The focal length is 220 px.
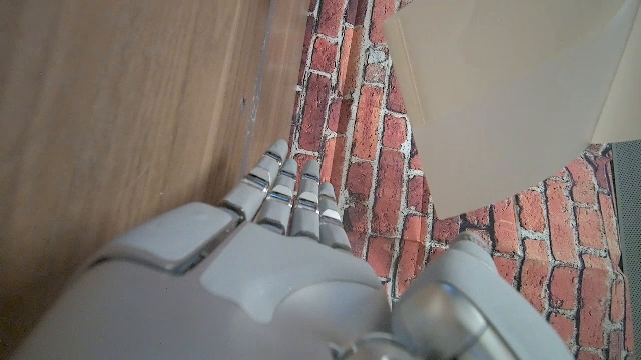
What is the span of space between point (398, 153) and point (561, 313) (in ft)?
1.599

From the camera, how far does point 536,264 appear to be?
19.67 inches

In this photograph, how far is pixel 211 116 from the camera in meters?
0.166

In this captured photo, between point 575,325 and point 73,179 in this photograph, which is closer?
point 73,179

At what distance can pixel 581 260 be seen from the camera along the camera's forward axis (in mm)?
506

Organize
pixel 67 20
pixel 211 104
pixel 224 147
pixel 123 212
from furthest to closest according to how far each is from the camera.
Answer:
pixel 224 147 → pixel 211 104 → pixel 123 212 → pixel 67 20

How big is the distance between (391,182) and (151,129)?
19.12 inches

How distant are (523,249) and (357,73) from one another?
545mm

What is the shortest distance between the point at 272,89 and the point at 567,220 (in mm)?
710

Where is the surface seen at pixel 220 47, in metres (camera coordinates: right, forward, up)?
(-0.078, 0.167, 0.097)

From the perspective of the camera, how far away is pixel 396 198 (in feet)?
1.723

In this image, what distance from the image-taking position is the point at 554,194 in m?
0.540

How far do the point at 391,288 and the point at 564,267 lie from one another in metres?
0.389

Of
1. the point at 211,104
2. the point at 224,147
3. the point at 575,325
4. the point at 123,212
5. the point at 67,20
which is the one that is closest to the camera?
the point at 67,20

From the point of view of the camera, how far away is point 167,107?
0.395 ft

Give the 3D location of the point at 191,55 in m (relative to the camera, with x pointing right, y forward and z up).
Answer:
(-0.080, 0.134, 0.074)

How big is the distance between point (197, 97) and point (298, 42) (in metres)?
0.427

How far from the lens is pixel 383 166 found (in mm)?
535

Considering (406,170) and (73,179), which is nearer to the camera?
(73,179)

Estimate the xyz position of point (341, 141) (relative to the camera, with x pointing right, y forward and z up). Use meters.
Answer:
(0.040, 0.546, 0.105)

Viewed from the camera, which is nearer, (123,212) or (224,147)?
(123,212)

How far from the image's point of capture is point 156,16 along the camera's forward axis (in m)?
0.105

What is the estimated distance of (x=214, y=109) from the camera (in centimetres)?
17.0
